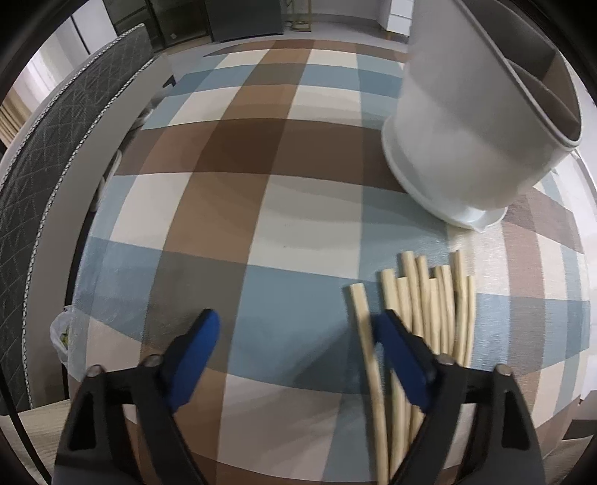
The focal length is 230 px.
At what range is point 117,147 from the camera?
0.49 meters

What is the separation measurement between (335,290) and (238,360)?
6.5cm

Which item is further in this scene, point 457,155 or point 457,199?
point 457,199

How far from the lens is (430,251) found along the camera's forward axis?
0.13 m

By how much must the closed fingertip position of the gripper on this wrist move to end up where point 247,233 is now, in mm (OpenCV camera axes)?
(-29, -47, 4)

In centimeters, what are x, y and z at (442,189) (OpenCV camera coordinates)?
(8.1, -3.6, 10.7)

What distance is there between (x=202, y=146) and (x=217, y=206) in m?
0.07

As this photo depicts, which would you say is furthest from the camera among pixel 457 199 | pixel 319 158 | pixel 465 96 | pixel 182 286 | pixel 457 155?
pixel 319 158

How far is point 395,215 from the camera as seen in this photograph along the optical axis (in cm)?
13.5

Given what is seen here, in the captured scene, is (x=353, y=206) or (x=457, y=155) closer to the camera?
(x=457, y=155)

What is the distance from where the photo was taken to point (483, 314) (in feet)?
0.36

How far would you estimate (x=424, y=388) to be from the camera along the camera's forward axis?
60 mm

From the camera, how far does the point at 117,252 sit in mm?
135

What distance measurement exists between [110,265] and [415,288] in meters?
0.21

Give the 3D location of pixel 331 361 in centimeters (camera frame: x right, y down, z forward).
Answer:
(1.7, 5.5, 10.9)

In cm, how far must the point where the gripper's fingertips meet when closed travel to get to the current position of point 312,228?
5.1

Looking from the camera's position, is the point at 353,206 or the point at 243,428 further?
the point at 353,206

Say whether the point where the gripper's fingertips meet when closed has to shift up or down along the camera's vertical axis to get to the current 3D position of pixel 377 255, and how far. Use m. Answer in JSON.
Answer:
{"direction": "up", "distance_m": 0.034}

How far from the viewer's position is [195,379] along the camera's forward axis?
76mm

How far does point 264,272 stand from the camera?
0.13 meters

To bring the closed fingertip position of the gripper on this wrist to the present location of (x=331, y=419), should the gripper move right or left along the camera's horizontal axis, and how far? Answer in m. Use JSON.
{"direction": "right", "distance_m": 0.018}

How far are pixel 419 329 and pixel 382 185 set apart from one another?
0.310 feet

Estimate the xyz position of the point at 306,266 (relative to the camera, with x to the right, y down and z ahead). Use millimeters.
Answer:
(5, 6, 126)

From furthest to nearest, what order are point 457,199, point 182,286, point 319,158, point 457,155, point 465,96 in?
1. point 319,158
2. point 182,286
3. point 457,199
4. point 457,155
5. point 465,96

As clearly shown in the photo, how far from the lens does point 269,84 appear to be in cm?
19.0

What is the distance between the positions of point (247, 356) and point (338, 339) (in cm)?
4.9
